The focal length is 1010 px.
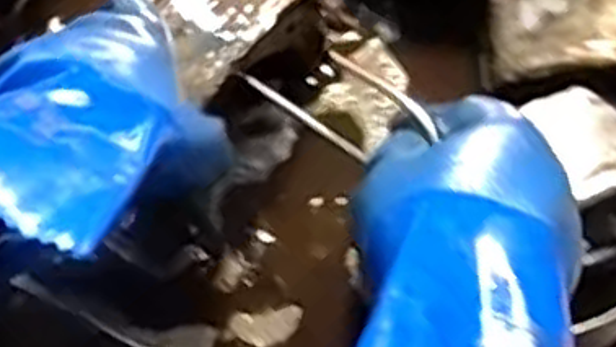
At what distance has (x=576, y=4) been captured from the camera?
0.539m

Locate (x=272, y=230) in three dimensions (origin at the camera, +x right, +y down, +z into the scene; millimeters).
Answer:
(-20, 32, 574)

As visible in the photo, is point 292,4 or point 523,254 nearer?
point 523,254

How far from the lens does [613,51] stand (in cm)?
52.4

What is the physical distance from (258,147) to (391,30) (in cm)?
10.6

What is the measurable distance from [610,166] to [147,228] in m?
0.253

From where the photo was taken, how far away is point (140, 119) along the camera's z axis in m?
0.450

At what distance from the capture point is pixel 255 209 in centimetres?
57.9

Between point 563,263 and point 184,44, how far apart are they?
10.03 inches

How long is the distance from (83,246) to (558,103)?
0.872ft

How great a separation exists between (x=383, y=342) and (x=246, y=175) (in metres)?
0.289

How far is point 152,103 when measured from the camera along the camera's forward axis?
1.528 ft

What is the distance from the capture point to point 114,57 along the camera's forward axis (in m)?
0.484

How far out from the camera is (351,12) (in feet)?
2.002

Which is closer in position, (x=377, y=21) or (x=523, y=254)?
(x=523, y=254)

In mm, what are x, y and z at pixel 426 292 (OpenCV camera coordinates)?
(38, 39, 327)

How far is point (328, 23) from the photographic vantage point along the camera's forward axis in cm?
61.1

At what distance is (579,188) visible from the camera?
0.491 m

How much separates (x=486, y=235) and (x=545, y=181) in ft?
0.149

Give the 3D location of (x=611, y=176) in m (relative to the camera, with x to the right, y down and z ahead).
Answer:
(0.151, 0.002, 0.495)
